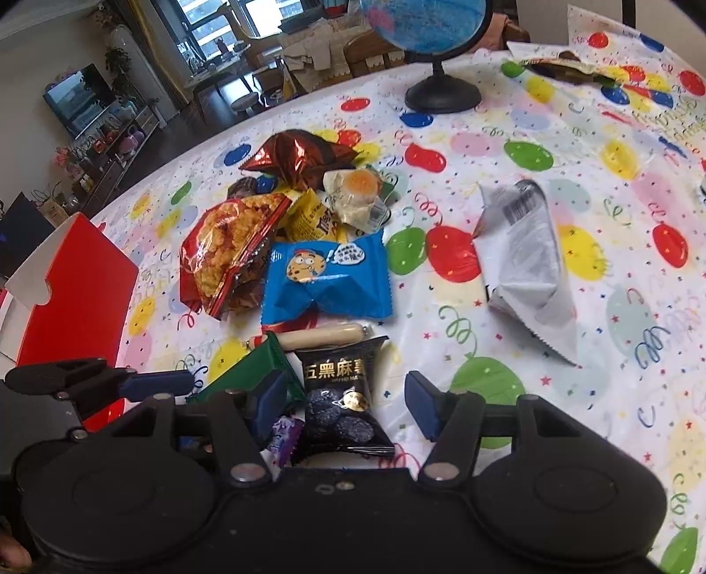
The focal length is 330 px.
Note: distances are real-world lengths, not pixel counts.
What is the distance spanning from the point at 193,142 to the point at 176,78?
6.544 ft

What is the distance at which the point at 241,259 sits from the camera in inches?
8.68

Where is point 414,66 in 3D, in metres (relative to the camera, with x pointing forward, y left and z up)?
(0.426, -0.111, 0.381)

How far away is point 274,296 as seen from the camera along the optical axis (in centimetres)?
21.0

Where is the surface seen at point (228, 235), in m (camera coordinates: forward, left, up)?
(0.218, 0.083, 0.046)

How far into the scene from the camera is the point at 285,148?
0.277m

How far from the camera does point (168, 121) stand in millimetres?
3544

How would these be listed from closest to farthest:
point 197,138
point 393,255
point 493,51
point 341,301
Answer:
1. point 341,301
2. point 393,255
3. point 493,51
4. point 197,138

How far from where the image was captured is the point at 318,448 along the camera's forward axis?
0.153 metres

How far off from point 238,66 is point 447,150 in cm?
335.1

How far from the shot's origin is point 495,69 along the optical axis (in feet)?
1.091

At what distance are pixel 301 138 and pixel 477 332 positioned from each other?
22.2 centimetres

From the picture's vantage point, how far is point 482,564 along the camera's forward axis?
0.034 metres

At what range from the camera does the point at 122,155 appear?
2.643 m

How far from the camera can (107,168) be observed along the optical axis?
2.379 m

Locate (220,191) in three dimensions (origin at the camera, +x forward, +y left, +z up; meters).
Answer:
(0.365, 0.153, 0.134)

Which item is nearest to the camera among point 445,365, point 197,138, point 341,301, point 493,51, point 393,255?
point 445,365

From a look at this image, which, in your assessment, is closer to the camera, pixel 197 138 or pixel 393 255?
pixel 393 255

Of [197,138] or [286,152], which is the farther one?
[197,138]

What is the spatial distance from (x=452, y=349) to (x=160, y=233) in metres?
0.366

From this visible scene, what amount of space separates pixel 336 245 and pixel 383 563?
0.194 meters

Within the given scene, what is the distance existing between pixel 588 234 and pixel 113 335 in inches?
17.11
